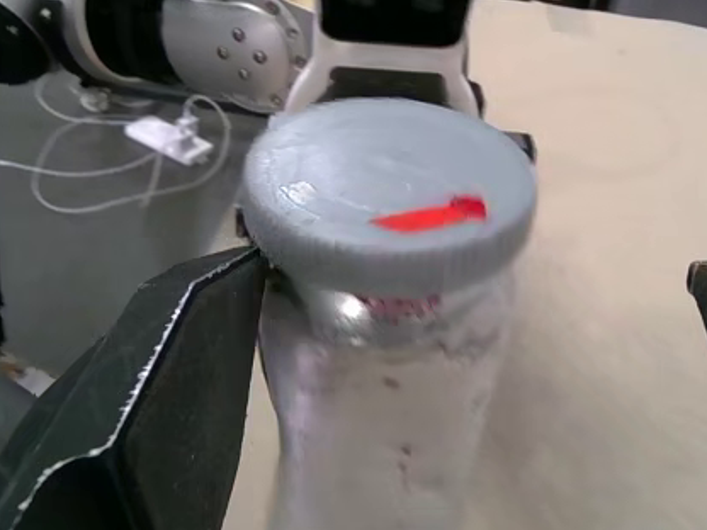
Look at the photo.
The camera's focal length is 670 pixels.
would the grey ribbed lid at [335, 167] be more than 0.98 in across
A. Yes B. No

A

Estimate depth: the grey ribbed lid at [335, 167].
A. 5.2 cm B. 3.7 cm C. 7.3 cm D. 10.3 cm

D

